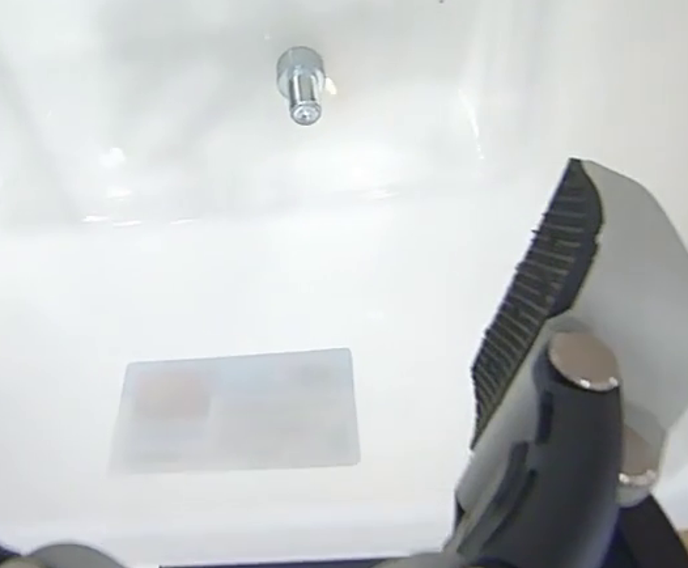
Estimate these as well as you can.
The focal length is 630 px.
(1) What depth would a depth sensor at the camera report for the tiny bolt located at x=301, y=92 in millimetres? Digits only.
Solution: 149
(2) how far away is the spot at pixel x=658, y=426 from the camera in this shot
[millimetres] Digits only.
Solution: 91
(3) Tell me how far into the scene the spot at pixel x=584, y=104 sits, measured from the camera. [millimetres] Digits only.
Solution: 175
